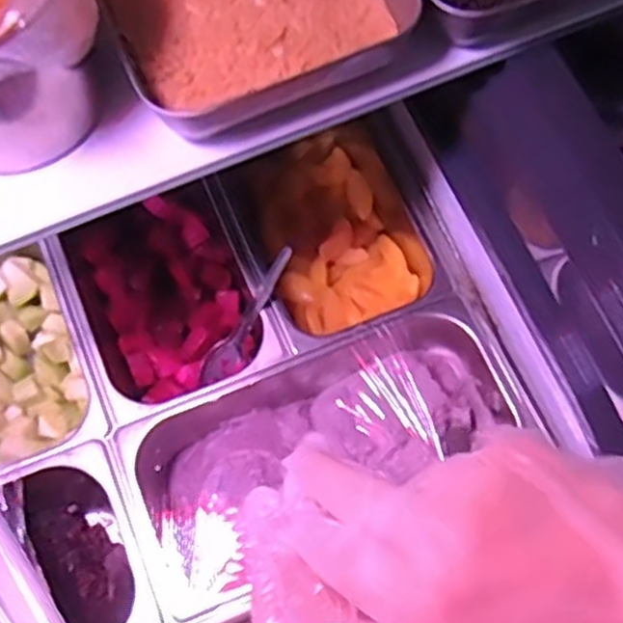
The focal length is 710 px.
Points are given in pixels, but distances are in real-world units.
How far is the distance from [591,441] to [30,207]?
0.435 m

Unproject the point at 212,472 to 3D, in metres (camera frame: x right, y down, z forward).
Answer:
(-0.087, 0.147, 0.631)

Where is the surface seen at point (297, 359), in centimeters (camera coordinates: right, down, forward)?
(-1.0, 4.5, 61.4)

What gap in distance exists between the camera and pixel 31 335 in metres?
0.726

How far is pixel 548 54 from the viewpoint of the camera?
536 mm

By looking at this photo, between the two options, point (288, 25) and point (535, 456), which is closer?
point (535, 456)

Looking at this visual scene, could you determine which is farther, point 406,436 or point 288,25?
point 406,436

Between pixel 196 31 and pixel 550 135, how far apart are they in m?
0.256

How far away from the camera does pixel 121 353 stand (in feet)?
2.307

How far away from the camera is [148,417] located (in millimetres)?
618

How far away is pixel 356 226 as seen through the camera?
2.416 feet

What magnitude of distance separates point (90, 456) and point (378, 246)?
1.103ft

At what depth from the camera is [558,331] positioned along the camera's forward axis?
0.560 metres

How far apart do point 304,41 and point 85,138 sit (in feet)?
0.541

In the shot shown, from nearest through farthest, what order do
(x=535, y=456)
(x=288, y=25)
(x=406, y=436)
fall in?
(x=535, y=456), (x=288, y=25), (x=406, y=436)

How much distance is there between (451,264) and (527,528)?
46.9cm

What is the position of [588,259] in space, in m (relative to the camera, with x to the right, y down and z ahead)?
(0.193, -0.032, 0.494)

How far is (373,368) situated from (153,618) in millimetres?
271

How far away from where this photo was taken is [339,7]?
53.8 centimetres

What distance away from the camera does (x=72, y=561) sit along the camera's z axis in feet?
2.037

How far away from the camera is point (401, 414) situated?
59.7cm

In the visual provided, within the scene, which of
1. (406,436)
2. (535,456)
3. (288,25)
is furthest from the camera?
(406,436)
